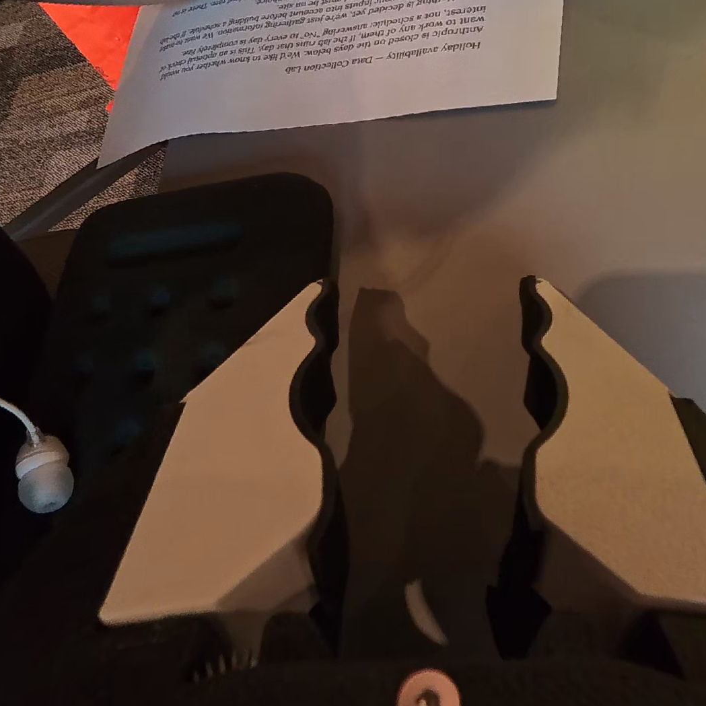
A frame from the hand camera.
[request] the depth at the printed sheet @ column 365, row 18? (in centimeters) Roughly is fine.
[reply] Approx. 21 centimeters.
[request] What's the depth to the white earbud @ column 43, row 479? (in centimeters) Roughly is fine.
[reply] Approx. 16 centimeters.
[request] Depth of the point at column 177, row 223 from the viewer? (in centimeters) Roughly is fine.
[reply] Approx. 19 centimeters.
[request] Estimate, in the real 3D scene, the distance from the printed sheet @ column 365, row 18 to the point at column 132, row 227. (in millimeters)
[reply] Approx. 123 millimeters.
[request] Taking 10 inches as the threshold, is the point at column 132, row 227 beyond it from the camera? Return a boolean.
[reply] False
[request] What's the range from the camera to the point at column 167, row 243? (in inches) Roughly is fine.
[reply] Approx. 7 inches.
